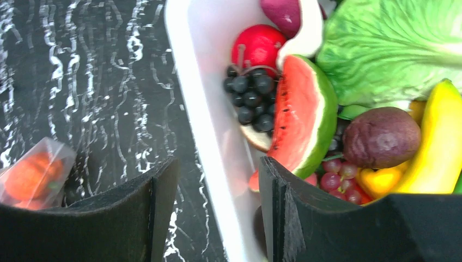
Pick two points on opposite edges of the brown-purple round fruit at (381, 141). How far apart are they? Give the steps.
Real span ~ 5.4 cm
Edges: (381, 107), (381, 168)
Span in pixels = 168 - 107 = 61 px
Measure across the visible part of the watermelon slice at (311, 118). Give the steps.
Real span ~ 5.9 cm
Edges: (275, 113), (336, 122)
Span in pixels = sqrt((336 - 275)**2 + (122 - 113)**2) = 62 px
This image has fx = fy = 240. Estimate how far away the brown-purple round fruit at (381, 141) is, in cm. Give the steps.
Distance = focal length * real span / span in pixels = 240 * 5.4 / 61 = 21.2 cm
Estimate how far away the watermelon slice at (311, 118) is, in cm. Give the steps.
Distance = focal length * real span / span in pixels = 240 * 5.9 / 62 = 22.8 cm
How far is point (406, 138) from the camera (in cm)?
19.5
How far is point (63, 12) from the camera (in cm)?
43.1
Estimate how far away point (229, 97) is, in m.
0.270
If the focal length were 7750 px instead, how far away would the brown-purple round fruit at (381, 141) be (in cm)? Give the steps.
Distance = focal length * real span / span in pixels = 7750 * 5.4 / 61 = 686.1 cm
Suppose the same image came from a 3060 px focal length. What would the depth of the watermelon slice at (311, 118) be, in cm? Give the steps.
Distance = focal length * real span / span in pixels = 3060 * 5.9 / 62 = 291.2 cm
